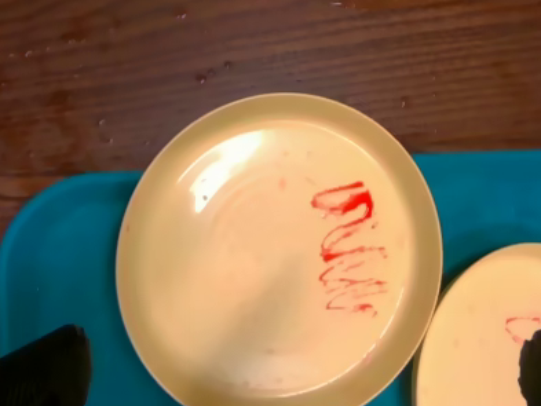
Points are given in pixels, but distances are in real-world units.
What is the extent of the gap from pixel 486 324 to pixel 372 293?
9.3cm

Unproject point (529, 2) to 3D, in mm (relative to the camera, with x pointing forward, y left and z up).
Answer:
(345, -213, 166)

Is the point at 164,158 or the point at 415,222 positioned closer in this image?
the point at 164,158

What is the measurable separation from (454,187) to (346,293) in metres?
0.112

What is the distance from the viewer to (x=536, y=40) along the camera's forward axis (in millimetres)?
342

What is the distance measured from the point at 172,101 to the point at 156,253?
95mm

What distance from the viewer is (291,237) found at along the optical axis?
0.266m

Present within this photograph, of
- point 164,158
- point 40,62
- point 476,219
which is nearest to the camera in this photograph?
point 164,158

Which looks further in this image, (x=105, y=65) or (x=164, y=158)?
(x=105, y=65)

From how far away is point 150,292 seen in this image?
0.795 feet

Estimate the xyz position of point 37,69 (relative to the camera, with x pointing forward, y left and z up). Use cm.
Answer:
(26.3, 13.2, 7.6)

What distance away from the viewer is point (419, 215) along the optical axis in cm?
27.2

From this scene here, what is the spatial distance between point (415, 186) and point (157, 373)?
17.8cm

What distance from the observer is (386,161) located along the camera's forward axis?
0.878 ft

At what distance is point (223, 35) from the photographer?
288mm

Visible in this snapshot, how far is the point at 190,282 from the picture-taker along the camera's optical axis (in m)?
0.251

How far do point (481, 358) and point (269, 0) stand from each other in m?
0.282

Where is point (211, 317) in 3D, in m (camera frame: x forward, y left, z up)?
(0.254, 0.032, -0.063)

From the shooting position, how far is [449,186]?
1.000ft

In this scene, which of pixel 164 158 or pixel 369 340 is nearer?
pixel 164 158

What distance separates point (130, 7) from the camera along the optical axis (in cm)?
27.8

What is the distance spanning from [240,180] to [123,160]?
7.0 centimetres

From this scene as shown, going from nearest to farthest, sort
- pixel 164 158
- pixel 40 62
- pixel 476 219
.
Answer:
pixel 164 158 → pixel 40 62 → pixel 476 219
